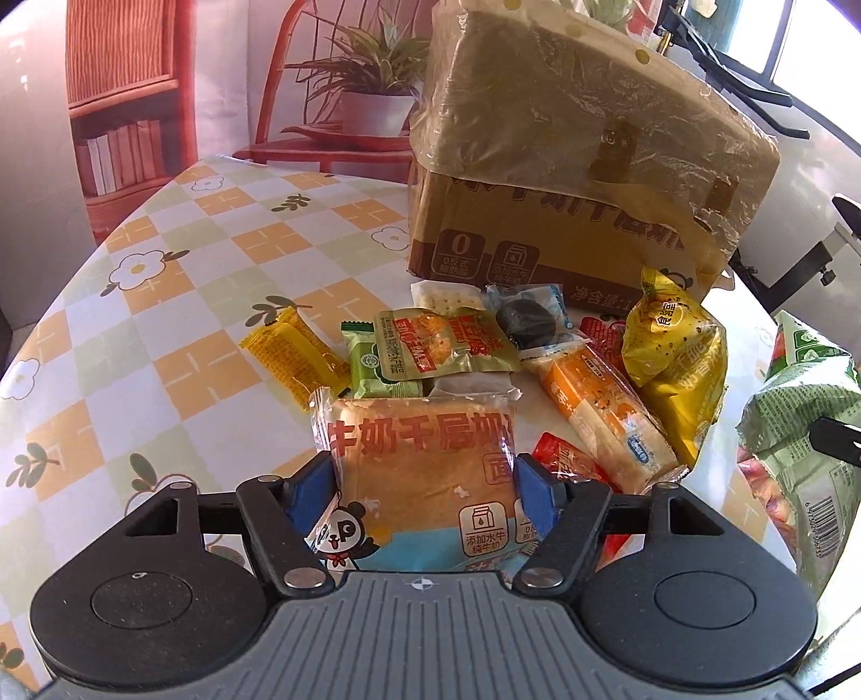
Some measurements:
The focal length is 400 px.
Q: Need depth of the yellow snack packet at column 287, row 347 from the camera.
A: Somewhere near 229 mm.
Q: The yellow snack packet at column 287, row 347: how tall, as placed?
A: Its top is 18 mm up.
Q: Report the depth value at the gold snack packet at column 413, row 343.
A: Its depth is about 243 mm.
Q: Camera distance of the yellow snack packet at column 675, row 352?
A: Depth: 227 mm.
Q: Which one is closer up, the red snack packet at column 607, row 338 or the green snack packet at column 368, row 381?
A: The green snack packet is nearer.
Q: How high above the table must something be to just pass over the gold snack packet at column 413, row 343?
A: It reaches 28 mm.
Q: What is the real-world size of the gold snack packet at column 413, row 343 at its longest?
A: 82 mm, roughly.
